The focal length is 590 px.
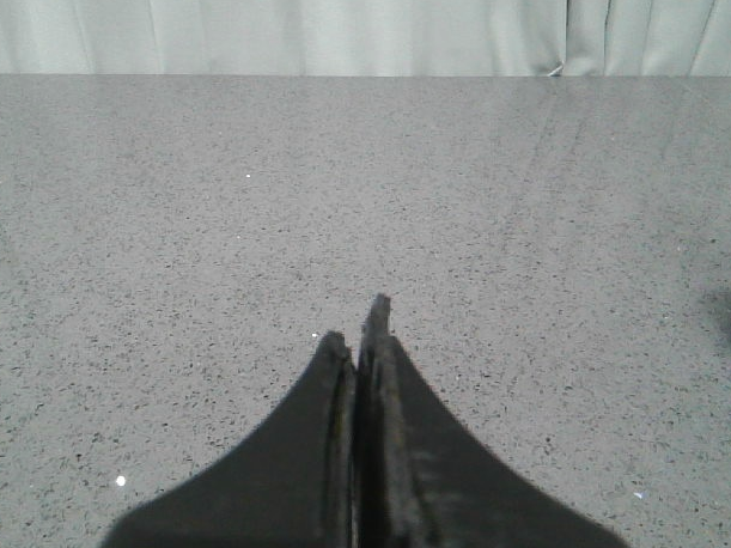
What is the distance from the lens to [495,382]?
1.137ft

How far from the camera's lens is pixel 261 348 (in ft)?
1.198

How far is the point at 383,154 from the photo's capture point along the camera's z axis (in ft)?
1.910

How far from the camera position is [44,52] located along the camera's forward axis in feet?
2.420

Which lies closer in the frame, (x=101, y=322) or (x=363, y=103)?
(x=101, y=322)

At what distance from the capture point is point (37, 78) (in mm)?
736

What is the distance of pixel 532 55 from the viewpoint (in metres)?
0.767

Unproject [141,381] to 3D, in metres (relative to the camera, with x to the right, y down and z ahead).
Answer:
(-0.129, 0.061, 0.344)

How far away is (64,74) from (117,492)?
2.115 feet

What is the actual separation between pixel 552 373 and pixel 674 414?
0.217 ft

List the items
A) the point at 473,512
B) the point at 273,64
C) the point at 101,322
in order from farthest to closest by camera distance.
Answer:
the point at 273,64
the point at 101,322
the point at 473,512

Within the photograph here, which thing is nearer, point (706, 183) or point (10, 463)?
point (10, 463)

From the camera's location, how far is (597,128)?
64.2cm

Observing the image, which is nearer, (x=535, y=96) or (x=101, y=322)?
(x=101, y=322)

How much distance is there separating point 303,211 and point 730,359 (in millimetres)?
323

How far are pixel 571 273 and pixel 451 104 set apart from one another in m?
0.332

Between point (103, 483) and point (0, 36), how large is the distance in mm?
674

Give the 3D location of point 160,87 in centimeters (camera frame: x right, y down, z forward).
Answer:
(-25.3, -23.0, 71.9)

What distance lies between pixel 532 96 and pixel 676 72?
0.231 meters

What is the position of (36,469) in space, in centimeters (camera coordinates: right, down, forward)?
(-16.2, 9.6, 29.7)

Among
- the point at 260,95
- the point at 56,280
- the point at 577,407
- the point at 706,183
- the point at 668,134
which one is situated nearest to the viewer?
the point at 577,407

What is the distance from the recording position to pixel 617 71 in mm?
781

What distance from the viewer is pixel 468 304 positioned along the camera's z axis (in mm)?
402
